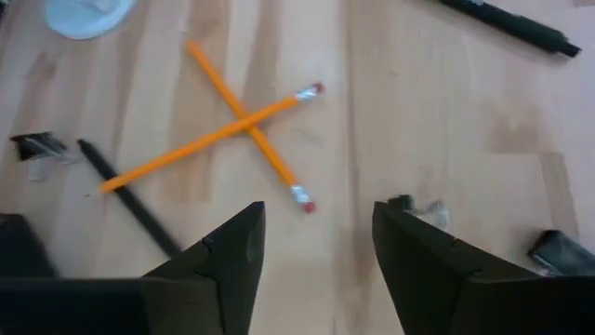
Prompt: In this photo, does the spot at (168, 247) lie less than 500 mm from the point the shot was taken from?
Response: yes

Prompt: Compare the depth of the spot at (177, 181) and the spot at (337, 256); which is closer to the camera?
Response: spot at (337, 256)

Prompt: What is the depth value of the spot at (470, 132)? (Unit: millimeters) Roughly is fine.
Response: 189

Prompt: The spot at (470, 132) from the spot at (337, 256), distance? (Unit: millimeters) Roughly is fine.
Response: 114

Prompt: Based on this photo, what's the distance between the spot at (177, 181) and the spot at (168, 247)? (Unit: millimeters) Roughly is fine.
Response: 47

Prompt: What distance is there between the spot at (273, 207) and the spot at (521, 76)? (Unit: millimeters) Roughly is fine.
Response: 180

